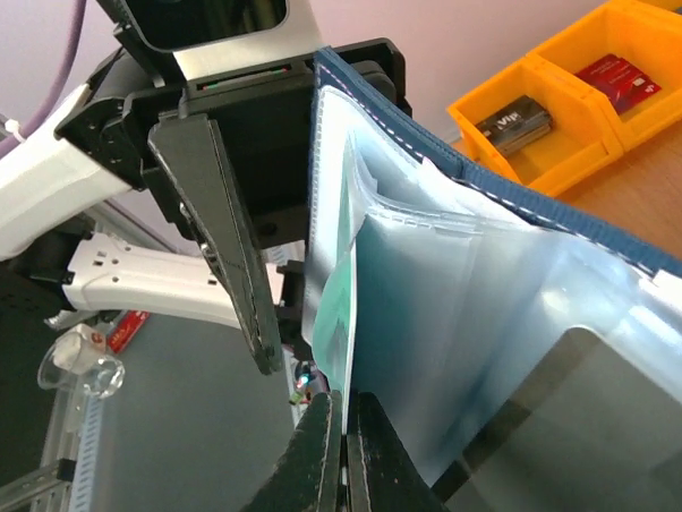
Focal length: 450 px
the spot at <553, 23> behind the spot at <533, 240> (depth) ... 0.56 metres.
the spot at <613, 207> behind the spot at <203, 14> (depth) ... 0.35 metres.
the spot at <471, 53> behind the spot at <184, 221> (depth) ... 0.46 metres.
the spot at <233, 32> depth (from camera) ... 0.14 metres.
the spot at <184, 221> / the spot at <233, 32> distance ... 0.07 metres.
